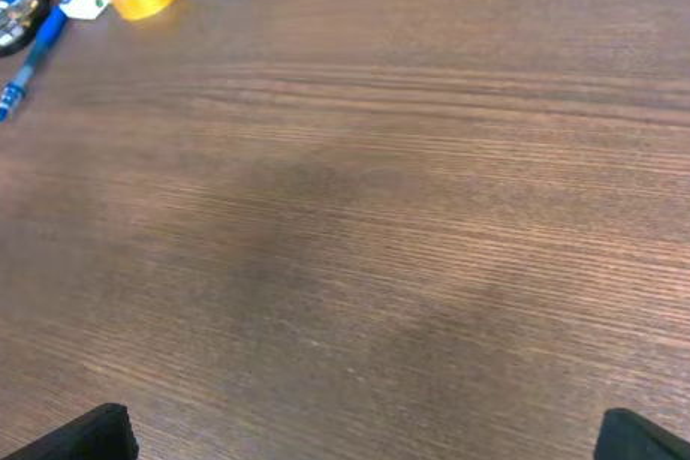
Q1. how far left-right is the blue pen at (14, 93) relative to the hand
I need it in meters.
A1. 0.274 meters left

Q2. What forward distance along the gripper's pointing direction separates the fingertips from the blue pen at (14, 93), in meters?
A2. About 0.313 meters

Q3. In the picture from the camera on the wrist, what's the up/down difference between the blue pen at (14, 93) and the gripper's direction line, in meters?
A3. 0.027 meters up

